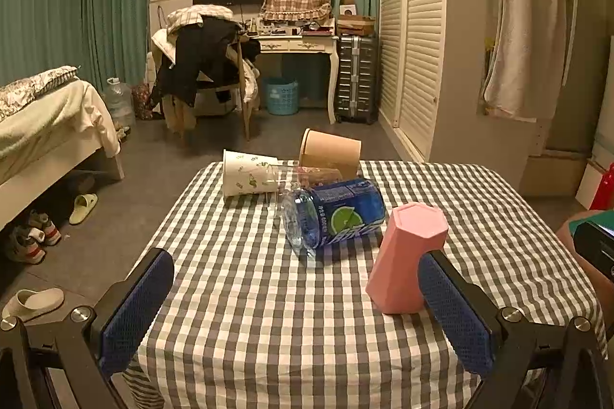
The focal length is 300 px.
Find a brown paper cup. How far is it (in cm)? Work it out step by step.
Position in the image: (321, 148)
Opposite edges: (300, 148), (358, 161)
Apparent size = sqrt((358 - 300)**2 + (161 - 148)**2) = 59 px
True size ~ 8.8 cm
Distance = focal length * true size / apparent size = 300 * 8.8 / 59 = 44.7 cm
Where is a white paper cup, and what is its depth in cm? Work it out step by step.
Position in the image: (246, 173)
Opposite edges: (222, 173), (271, 174)
Apparent size = sqrt((271 - 222)**2 + (174 - 173)**2) = 49 px
True size ~ 7.0 cm
Distance = focal length * true size / apparent size = 300 * 7.0 / 49 = 42.9 cm
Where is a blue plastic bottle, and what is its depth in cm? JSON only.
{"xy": [321, 216], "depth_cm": 31.2}
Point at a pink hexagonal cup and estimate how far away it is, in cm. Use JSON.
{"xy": [417, 227], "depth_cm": 22.5}
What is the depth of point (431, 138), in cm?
123.0
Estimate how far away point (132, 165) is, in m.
1.71
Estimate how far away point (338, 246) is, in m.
0.34
